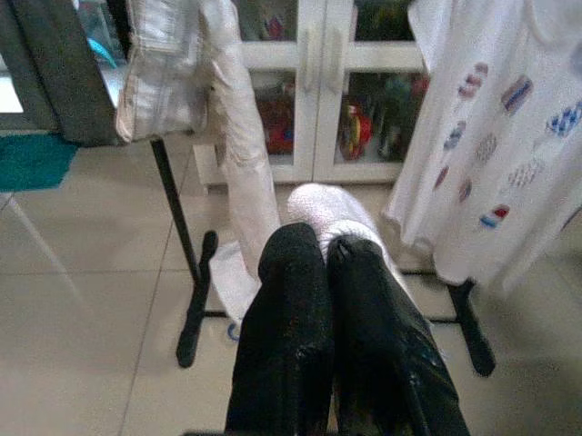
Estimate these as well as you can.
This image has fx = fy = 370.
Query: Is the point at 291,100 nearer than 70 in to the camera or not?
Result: yep
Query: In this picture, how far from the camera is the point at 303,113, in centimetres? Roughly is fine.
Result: 107 cm
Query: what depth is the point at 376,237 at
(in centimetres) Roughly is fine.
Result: 9 cm
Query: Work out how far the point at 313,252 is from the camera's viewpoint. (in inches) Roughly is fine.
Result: 3 in
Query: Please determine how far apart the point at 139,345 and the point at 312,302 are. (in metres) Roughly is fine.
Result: 0.90 m
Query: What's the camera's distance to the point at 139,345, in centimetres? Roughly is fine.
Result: 84 cm
